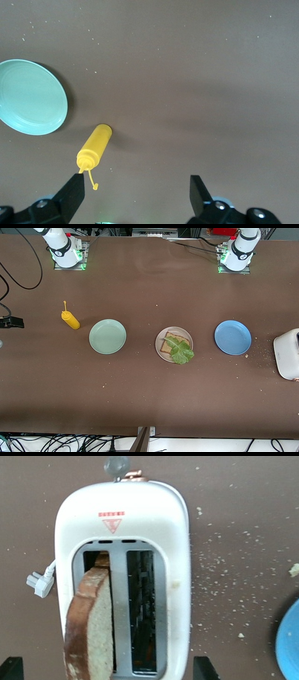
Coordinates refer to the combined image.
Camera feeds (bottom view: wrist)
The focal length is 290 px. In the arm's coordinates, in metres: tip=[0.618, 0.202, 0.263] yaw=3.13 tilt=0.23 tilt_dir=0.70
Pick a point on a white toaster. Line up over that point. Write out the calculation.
White toaster: pixel (119, 509)
Going straight down, the gripper lands at: (139, 587)
Error right in the picture ≈ -0.015 m
Error up in the picture ≈ 0.078 m
Picture right, in the arm's axes = (cos(yaw), sin(yaw)) = (cos(3.13), sin(3.13)) = (-1.000, 0.012)
Picture up, in the arm's axes = (-sin(yaw), cos(yaw)) = (-0.012, -1.000)
Move = error right · picture right + error up · picture up = -0.015 · (-1.000, 0.012) + 0.078 · (-0.012, -1.000) = (0.014, -0.078) m
Target = tip + move = (0.618, 0.202) + (0.014, -0.078) = (0.632, 0.124) m
Length of the move = √(0.014² + (-0.078)²) = 0.079 m
Lined up already (within 0.02 m)? 0.079 ≥ 0.02, so no
